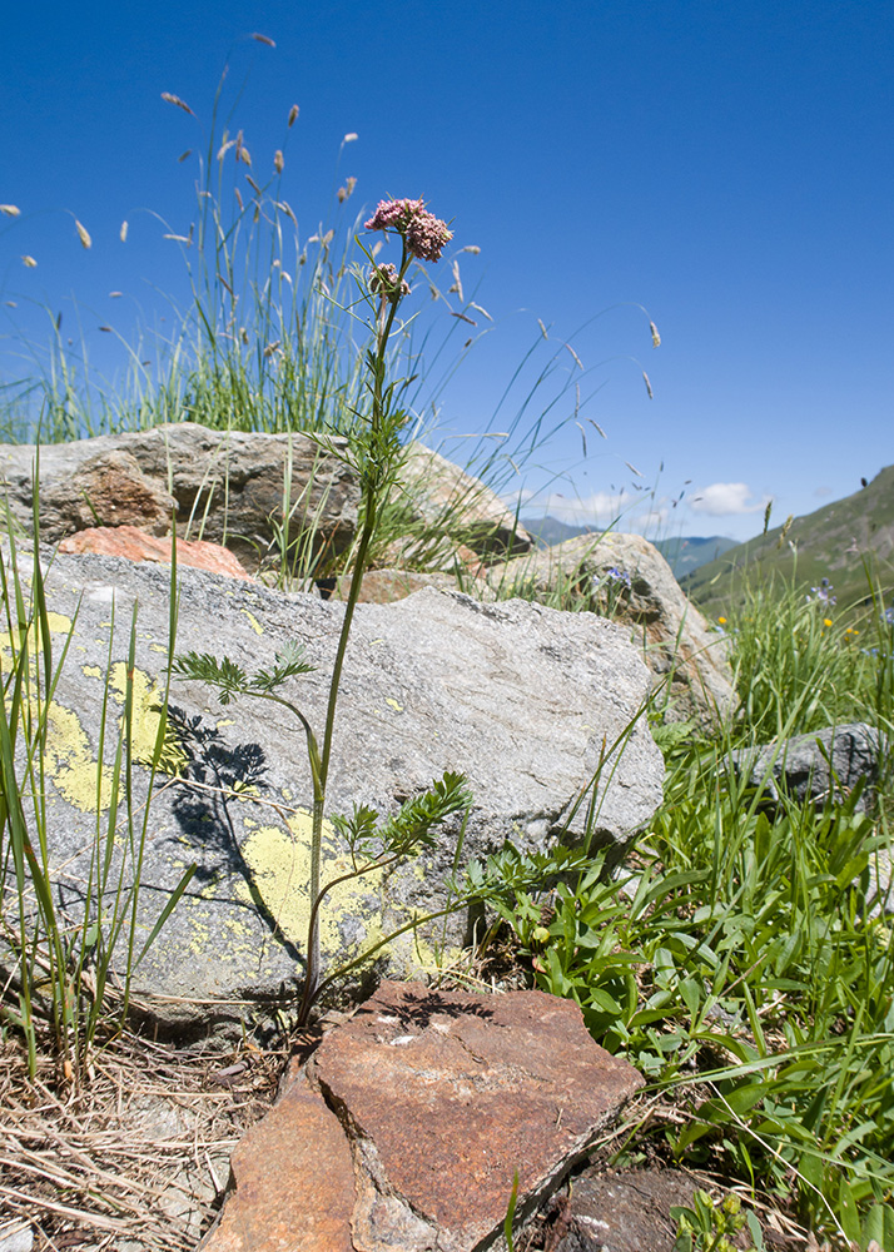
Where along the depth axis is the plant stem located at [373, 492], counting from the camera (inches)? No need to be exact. I'd say 17 in.
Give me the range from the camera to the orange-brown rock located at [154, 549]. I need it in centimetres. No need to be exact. Its depth is about 89 cm.
